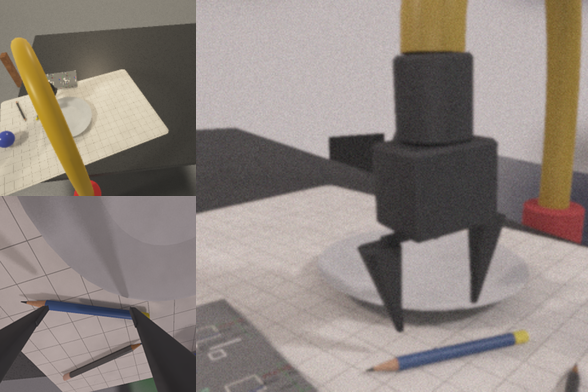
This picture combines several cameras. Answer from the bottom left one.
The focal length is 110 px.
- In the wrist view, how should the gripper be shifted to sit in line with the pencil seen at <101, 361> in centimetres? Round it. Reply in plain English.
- 1cm to the right and 11cm down should do it.
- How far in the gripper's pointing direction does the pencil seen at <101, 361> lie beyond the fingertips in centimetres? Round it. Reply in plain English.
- 2cm in the pointing direction.
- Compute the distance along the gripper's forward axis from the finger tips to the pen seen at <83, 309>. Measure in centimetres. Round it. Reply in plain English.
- Close to 2cm.
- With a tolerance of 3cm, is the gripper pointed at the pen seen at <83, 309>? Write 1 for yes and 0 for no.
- 1
